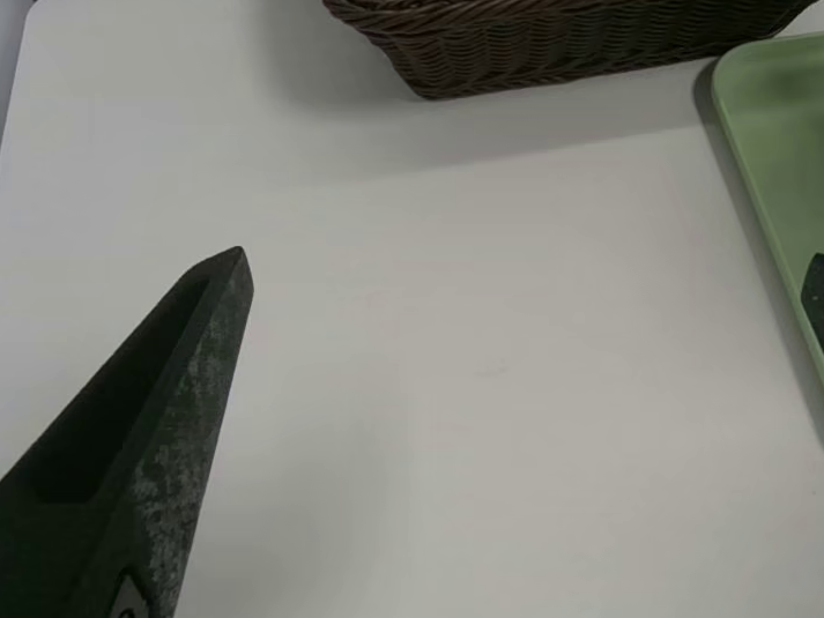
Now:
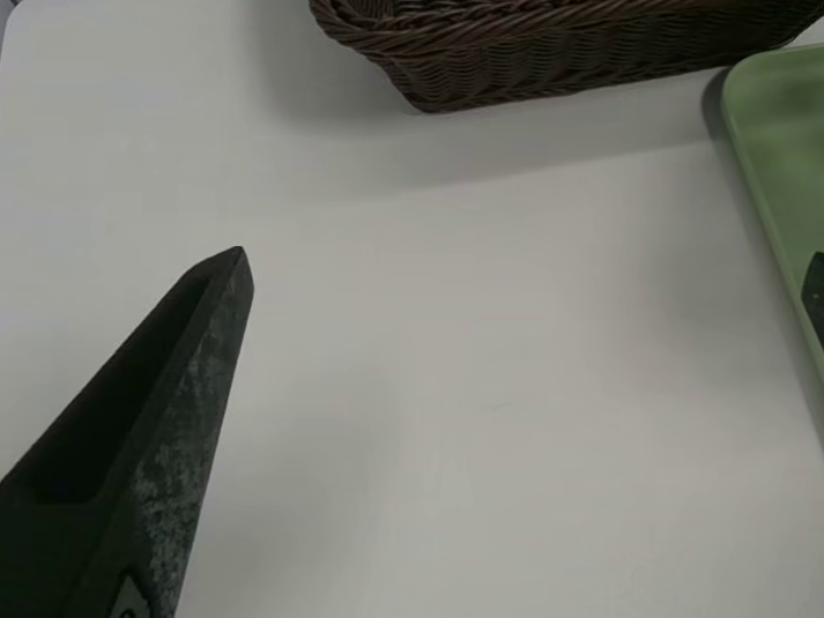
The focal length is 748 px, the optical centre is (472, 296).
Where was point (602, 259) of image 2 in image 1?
[596, 236]
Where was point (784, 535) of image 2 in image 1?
[772, 496]
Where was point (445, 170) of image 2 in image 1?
[445, 153]
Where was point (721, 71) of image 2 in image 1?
[711, 61]
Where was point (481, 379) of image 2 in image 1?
[478, 348]
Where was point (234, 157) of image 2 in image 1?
[241, 141]
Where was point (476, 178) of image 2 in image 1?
[475, 160]
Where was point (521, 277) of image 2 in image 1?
[518, 253]
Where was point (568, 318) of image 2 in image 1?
[562, 291]
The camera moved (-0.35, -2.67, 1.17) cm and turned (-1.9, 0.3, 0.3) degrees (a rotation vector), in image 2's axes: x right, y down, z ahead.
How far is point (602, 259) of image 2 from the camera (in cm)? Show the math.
In image 1: (596, 236)
Lens distortion: small
With the camera's turn undone = (596, 236) rotated by (1.9, -0.3, -0.3) degrees = (592, 210)
Parallax in y = 210 − 259 = -49 px
Pixels from centre = 210 − 296 = -86 px
Depth = (focal length × move down − pixels from centre × move ahead) / parallax = (748 × (-2.67) − (-86) × 1.17) / (-49) = (-1997.16 − (-100.62)) / (-49) = -1896.54 / (-49) = 38.7 cm
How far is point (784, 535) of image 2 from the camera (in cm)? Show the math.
In image 1: (772, 496)
Lens distortion: small
With the camera's turn undone = (772, 496) rotated by (1.9, -0.3, -0.3) degrees = (766, 468)
Parallax in y = 468 − 535 = -67 px
Pixels from centre = 468 − 296 = 172 px
Depth = (focal length × move down − pixels from centre × move ahead) / parallax = (748 × (-2.67) − 172 × 1.17) / (-67) = (-1997.16 − 201.24) / (-67) = -2198.4 / (-67) = 32.8 cm
